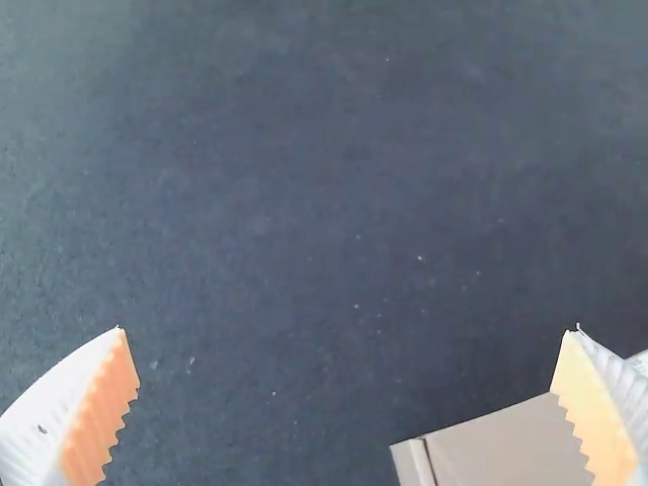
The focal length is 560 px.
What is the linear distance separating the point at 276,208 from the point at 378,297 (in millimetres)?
93

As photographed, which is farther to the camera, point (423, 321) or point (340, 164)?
point (340, 164)

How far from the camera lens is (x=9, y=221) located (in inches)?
14.53

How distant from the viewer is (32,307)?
0.344 meters

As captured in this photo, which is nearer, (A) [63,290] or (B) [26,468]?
(B) [26,468]

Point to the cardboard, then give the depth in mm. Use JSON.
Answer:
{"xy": [486, 457], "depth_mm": 235}

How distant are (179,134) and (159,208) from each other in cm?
6.5

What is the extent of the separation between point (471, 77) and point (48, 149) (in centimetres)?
36.2

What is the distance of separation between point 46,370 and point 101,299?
6.8cm

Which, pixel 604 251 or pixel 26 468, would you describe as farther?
pixel 604 251

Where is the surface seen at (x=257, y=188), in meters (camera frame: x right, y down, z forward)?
(-0.064, -0.045, 0.388)

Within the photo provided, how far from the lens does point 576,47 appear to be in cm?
46.7

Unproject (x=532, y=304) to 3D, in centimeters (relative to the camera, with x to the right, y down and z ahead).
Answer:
(12.5, 3.5, 36.3)

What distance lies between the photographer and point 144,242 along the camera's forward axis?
1.207 feet

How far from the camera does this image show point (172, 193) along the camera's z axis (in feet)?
1.258

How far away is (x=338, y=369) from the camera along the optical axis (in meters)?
0.342

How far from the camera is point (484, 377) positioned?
343mm

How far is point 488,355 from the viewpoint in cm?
34.8
